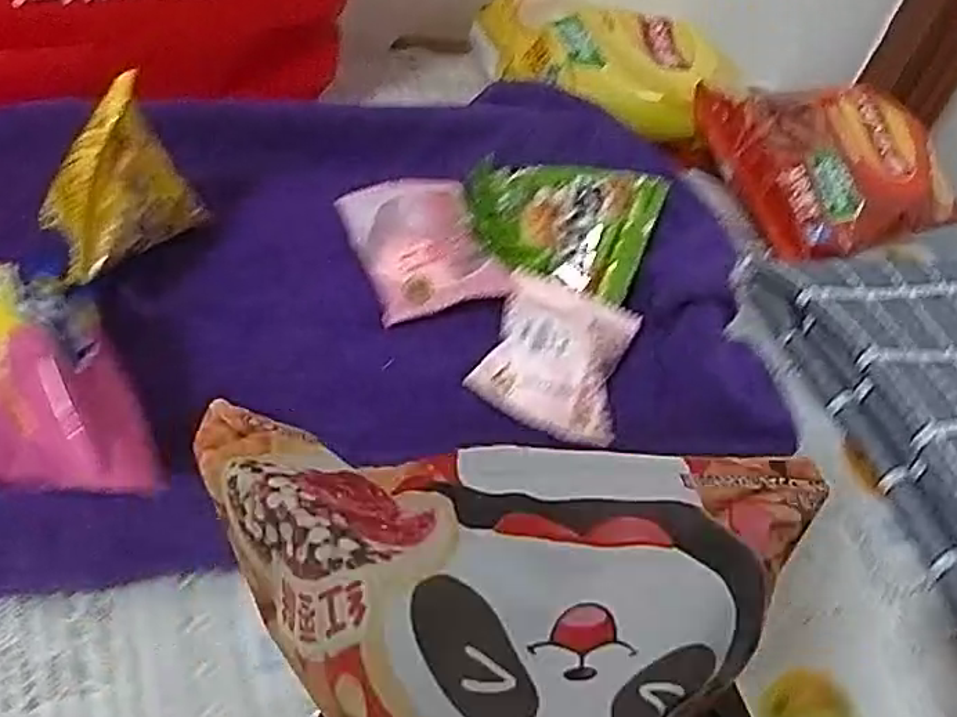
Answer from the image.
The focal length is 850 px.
<question>Toward the panda-print snack bag near (522, 632): does the green packet go closer to the camera or farther from the camera?</question>
<answer>closer</answer>
<question>The yellow pyramid pack is where the green packet has to end up. Which way does it move, left or right?</question>
<answer>left</answer>
<question>To reach the purple towel near (273, 341), does the green packet need to go left or right, judging by the image?</question>
<answer>left</answer>
<question>To get the yellow pyramid pack over to the panda-print snack bag near (522, 632), would it have to go right or left in the image?</question>
<answer>right</answer>
<question>If the gripper picked up the panda-print snack bag near (522, 632), would it bring it closer to the camera or farther from the camera to place it at the purple towel near (273, 341)?</question>
<answer>farther</answer>
<question>To reach the yellow pyramid pack, which is stationary, would the panda-print snack bag near (522, 632) move closer to the camera or farther from the camera?</question>
<answer>farther</answer>
<question>Judging by the image, which way, down or up, should the panda-print snack bag near (522, 632) go to reach the yellow pyramid pack?</question>
<answer>up</answer>
